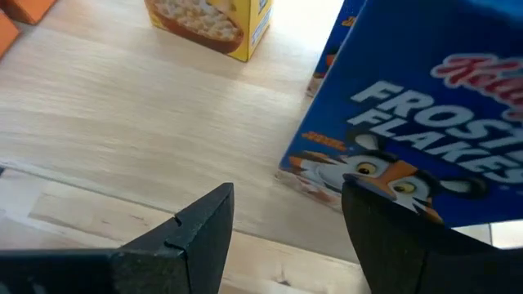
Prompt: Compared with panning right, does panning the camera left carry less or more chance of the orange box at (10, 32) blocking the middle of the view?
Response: More

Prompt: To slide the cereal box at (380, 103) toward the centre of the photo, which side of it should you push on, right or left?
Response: Right

